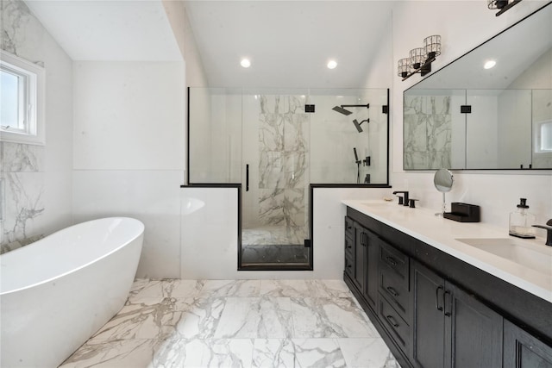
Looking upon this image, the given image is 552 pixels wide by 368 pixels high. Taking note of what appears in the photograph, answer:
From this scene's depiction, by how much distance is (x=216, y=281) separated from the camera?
2.61 meters

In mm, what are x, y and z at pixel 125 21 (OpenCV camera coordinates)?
(-1380, -1495, 2197)

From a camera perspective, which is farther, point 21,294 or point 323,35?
point 323,35

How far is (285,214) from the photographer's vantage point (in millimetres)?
2982

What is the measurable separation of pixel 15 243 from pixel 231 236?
1829 millimetres

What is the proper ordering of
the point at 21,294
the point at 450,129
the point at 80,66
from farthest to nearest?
1. the point at 80,66
2. the point at 450,129
3. the point at 21,294

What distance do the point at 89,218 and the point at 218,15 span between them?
8.95 ft

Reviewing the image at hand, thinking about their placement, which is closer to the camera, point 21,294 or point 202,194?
point 21,294

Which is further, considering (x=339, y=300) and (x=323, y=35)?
(x=323, y=35)

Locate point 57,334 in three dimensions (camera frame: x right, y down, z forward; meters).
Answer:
(-1.29, 0.89, 1.42)

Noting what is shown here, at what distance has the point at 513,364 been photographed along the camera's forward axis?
749mm

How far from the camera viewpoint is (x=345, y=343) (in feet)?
5.44

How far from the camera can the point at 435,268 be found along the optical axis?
1.14 m

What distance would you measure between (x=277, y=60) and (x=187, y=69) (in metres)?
1.16

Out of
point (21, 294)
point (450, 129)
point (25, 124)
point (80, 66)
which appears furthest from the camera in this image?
point (80, 66)

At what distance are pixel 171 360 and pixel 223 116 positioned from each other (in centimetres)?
240

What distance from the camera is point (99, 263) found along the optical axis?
1592 millimetres

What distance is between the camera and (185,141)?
2.65 m

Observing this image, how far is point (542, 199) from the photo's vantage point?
1.15 metres

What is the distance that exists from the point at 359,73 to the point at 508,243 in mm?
2682

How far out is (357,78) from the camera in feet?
10.5

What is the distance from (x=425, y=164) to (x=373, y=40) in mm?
1872

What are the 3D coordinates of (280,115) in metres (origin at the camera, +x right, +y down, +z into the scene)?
(0.06, -0.83, 2.92)
